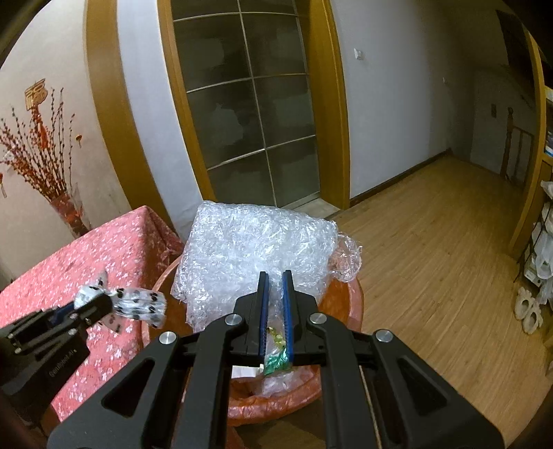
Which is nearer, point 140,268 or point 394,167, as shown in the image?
point 140,268

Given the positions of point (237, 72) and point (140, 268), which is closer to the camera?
point (140, 268)

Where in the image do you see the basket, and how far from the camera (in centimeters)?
(356, 311), 19.2 centimeters

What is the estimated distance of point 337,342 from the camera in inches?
2.52

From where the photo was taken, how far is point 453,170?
1906mm

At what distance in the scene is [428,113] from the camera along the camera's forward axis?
166.6 centimetres

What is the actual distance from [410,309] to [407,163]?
5.188 feet

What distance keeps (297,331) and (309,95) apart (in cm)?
150.8

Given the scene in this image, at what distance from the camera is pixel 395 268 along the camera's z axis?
1041 millimetres

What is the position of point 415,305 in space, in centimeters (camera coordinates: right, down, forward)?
(68.5, 39.6, 82.4)

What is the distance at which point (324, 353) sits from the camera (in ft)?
0.21

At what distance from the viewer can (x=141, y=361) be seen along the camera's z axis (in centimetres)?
5.1

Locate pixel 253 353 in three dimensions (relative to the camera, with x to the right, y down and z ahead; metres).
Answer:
(-0.008, 0.045, 0.065)

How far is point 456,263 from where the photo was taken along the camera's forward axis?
3.063ft

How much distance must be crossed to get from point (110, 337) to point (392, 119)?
1.98 m

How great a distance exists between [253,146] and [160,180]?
0.63 m

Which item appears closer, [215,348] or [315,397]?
[215,348]

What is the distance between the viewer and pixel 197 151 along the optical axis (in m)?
0.84
